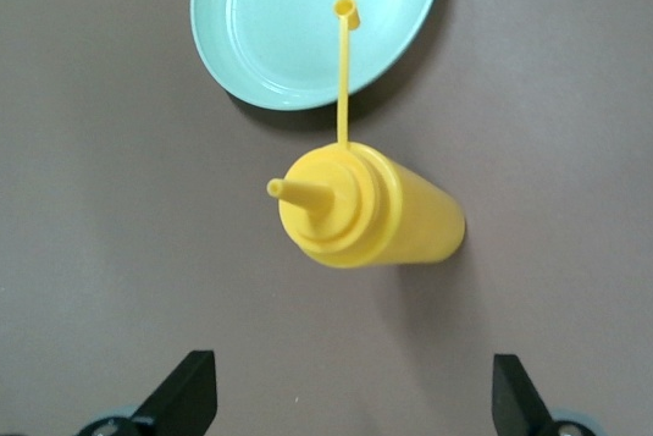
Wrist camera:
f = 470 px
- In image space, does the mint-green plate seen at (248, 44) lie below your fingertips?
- No.
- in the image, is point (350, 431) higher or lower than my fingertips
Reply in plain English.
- Point (350, 431) is lower in the image.
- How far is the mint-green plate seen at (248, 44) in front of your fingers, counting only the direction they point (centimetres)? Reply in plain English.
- About 22.0 cm.
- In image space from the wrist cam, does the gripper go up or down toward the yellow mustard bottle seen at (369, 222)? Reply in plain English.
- Go up.
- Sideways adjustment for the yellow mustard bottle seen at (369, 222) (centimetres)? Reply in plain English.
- 0.4 cm right.
